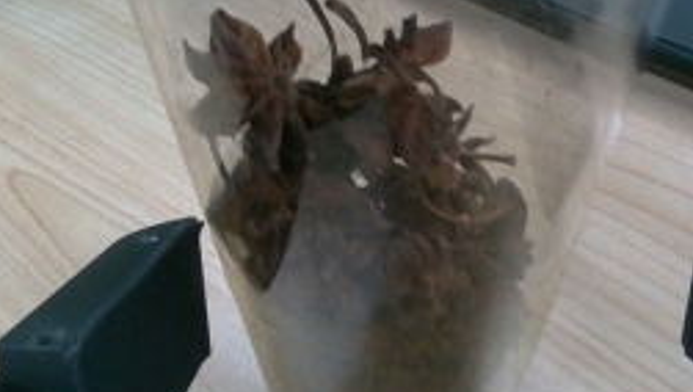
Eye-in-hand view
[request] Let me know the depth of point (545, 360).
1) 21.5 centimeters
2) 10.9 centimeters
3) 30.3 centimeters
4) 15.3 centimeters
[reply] 4
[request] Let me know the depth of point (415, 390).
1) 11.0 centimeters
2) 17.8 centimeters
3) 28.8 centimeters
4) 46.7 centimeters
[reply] 1
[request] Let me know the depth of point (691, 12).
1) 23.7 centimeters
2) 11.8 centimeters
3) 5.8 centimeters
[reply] 1
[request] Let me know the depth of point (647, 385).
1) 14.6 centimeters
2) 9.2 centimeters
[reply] 1
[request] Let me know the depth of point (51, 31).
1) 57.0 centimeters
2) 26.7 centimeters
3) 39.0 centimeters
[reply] 2
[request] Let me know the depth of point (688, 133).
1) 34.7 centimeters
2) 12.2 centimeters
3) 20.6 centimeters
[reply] 3
